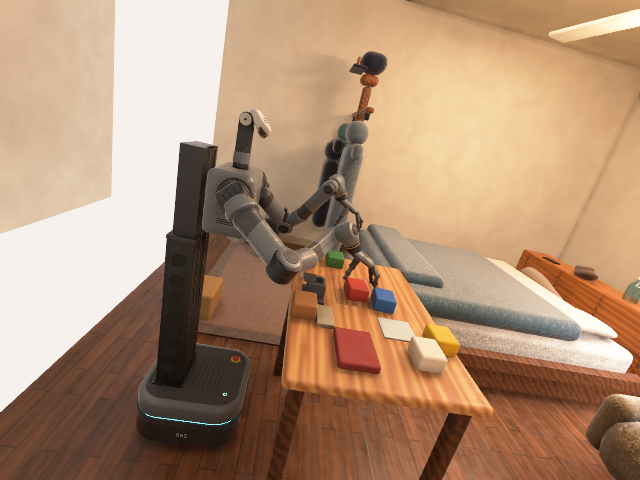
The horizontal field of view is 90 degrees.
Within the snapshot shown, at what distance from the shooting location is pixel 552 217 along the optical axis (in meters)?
4.351

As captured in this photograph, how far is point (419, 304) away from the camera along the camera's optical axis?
146.3cm

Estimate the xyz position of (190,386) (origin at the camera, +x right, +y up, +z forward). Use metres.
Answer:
(-0.589, -0.667, 1.455)

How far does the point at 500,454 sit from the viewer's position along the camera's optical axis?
1792mm

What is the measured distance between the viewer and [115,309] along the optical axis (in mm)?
2228

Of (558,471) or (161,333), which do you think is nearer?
(161,333)

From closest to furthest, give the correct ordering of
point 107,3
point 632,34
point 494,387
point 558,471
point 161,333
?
point 161,333 → point 558,471 → point 494,387 → point 632,34 → point 107,3

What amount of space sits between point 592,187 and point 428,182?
221.6 cm

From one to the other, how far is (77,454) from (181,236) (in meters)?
1.017

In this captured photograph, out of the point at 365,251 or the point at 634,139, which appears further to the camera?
the point at 634,139

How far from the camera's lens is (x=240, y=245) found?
3.783 meters

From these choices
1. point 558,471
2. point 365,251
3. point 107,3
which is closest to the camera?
point 558,471

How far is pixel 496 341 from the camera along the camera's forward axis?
7.131 ft

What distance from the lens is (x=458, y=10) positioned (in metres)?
3.427

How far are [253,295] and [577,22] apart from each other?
4.043 m

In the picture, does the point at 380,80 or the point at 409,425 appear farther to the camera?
the point at 380,80

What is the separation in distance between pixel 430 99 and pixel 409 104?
0.254m

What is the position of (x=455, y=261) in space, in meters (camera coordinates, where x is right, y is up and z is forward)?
(1.266, -0.201, 2.986)

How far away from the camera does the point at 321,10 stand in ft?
11.394

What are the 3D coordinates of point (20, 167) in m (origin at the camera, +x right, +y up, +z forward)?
(-2.728, 0.660, 2.912)

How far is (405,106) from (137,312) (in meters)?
3.496

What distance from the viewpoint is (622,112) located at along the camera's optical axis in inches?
155.34

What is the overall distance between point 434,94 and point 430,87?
9.4 centimetres
